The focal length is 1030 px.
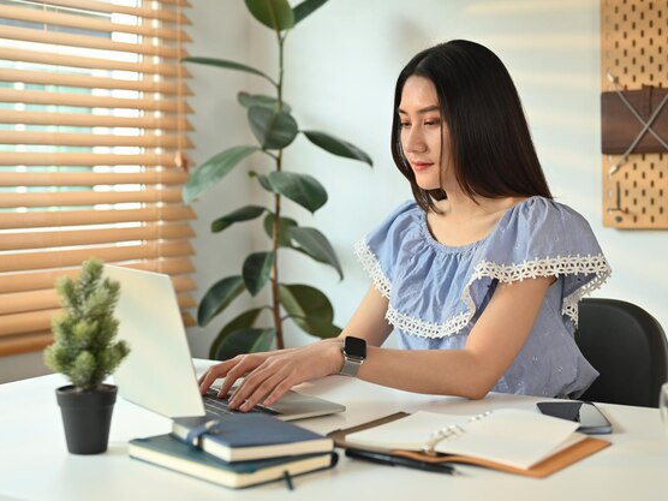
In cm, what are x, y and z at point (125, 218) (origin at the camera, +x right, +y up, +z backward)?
(-68, 11, -337)

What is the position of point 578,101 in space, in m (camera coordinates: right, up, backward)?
(0.77, 0.47, -3.21)

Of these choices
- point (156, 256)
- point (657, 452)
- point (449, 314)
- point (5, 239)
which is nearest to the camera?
point (657, 452)

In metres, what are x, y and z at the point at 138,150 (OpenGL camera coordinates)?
(-0.67, 0.34, -3.52)

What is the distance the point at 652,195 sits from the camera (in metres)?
3.07

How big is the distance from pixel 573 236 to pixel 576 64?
1.45 meters

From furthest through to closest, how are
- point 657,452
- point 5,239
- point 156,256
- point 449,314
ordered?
1. point 156,256
2. point 5,239
3. point 449,314
4. point 657,452

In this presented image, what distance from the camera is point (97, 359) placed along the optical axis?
129cm

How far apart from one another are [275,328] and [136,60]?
3.39 feet

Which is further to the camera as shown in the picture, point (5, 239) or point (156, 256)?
point (156, 256)

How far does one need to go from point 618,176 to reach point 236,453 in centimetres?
223

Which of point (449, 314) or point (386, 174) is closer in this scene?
point (449, 314)

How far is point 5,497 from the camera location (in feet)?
3.90

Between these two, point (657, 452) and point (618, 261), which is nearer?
point (657, 452)

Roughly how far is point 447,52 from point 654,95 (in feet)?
3.97

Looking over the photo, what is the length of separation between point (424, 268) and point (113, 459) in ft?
3.11

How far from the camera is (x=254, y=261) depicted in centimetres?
342

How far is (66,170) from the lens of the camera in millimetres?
3214

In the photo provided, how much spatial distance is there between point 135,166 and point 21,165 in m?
0.53

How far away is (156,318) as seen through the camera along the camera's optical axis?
131 cm

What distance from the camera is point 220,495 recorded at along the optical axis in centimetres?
116

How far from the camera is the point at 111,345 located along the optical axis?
1.31 metres

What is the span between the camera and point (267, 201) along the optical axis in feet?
13.0
